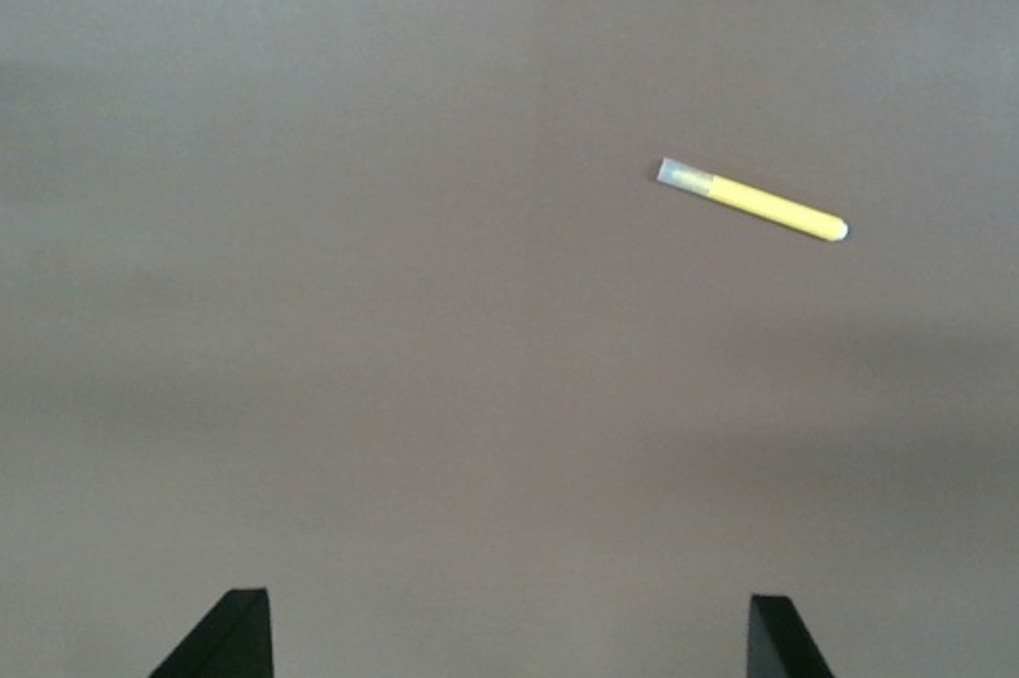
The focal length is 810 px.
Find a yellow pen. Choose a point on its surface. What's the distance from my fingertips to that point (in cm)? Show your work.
Where the fingertips would meet: at (518, 612), depth ≈ 16.4 cm
Yellow pen: at (754, 201), depth ≈ 54.5 cm
Forward = object depth - fingertip depth = 54.5 - 16.4 = 38.1 cm
Right of the fingertips ≈ 13.3 cm
Down from the fingertips ≈ -13.7 cm
Distance = √(forward² + right² + down²) = √(38.1² + 13.3² + (-13.7)²) = 42.6 cm
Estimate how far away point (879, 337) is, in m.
0.570
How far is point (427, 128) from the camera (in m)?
0.542
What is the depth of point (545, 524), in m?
0.608
